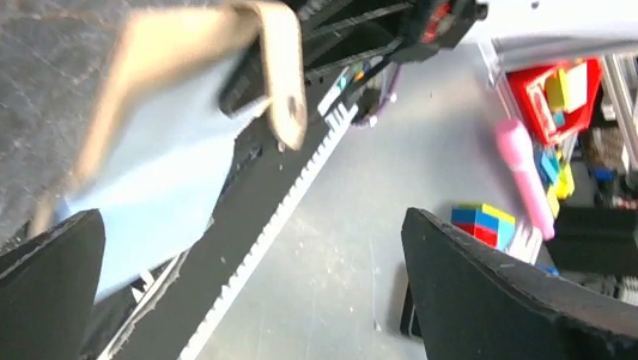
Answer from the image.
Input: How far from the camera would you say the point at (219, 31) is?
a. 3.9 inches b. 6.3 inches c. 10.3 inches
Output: b. 6.3 inches
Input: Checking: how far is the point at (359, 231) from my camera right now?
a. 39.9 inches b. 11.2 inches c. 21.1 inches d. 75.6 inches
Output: c. 21.1 inches
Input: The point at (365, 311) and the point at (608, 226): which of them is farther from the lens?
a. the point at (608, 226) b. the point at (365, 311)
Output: a. the point at (608, 226)
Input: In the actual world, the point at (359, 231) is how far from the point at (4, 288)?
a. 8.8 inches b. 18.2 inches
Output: b. 18.2 inches
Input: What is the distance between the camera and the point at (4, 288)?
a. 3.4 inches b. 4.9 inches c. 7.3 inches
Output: a. 3.4 inches
